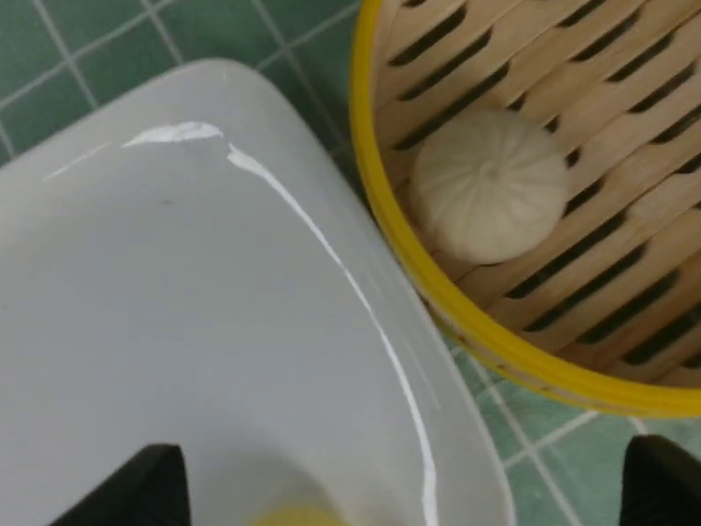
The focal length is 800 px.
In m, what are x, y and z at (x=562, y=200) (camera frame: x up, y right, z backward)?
(0.022, 0.074, -0.277)

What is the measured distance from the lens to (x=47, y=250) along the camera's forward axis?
1.115 feet

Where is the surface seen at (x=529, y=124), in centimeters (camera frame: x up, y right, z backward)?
(4.8, 6.2, -27.7)

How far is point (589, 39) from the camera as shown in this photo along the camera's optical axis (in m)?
0.304

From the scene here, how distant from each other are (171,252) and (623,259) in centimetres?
18.0

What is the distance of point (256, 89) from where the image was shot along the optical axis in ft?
1.054

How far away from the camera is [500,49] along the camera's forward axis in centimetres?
30.7

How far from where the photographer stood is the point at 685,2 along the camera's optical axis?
30.0cm

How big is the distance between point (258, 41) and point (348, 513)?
0.201 m

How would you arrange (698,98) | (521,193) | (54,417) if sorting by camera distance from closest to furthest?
(521,193) → (698,98) → (54,417)

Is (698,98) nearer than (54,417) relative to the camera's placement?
Yes

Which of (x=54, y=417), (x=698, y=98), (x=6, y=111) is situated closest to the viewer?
(x=698, y=98)

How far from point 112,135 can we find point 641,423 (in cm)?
24.4

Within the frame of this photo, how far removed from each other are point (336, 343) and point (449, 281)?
0.074 m

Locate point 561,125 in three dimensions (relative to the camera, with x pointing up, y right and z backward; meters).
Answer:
(0.052, 0.080, -0.302)

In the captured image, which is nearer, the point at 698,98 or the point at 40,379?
the point at 698,98

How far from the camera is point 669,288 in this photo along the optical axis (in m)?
0.291

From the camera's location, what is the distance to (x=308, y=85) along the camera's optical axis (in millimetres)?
342

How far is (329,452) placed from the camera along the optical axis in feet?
1.019

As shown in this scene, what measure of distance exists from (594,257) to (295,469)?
140 mm

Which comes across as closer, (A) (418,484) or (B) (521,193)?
(B) (521,193)

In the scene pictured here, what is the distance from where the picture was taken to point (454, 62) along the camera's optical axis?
1.021 feet

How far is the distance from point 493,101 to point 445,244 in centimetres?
6.5
